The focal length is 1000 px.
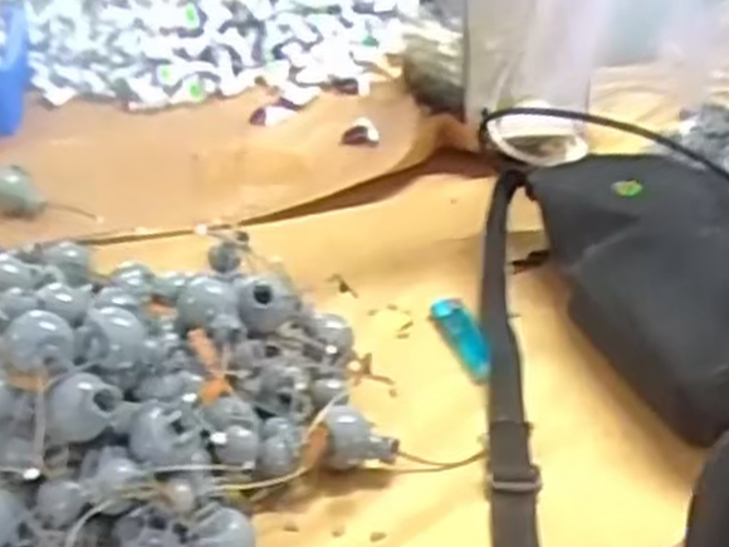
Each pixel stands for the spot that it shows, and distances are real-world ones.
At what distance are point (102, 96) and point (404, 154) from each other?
0.371m

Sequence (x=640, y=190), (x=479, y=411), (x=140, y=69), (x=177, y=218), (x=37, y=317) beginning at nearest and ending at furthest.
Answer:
(x=37, y=317)
(x=479, y=411)
(x=640, y=190)
(x=177, y=218)
(x=140, y=69)

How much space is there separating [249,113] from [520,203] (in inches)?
11.93

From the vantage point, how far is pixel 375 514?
553mm

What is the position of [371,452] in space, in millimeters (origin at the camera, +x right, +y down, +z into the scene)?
(4, 102, 569)

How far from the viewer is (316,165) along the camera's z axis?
85.6 centimetres

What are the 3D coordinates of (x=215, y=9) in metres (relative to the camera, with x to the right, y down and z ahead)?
(-0.160, -0.283, 1.069)

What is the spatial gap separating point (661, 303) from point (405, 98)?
0.435m

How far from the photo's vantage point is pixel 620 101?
98.7 cm

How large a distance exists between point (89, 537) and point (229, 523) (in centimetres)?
7.8

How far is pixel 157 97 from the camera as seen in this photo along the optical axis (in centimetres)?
100.5

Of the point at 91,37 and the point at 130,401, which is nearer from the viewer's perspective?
the point at 130,401

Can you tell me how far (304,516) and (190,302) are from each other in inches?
5.65

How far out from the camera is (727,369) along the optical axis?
57.3cm

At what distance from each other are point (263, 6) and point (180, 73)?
13.4cm

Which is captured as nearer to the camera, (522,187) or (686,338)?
(686,338)

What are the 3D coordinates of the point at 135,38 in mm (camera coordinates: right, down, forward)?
(-244, -250, 1053)

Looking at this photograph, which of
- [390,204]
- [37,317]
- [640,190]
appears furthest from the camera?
[390,204]

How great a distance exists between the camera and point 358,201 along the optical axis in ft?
2.742

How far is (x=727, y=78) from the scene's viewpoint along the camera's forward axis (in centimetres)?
96.2

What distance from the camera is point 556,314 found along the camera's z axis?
2.282 ft

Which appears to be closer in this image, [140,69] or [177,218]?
[177,218]

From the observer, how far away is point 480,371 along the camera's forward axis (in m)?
0.644
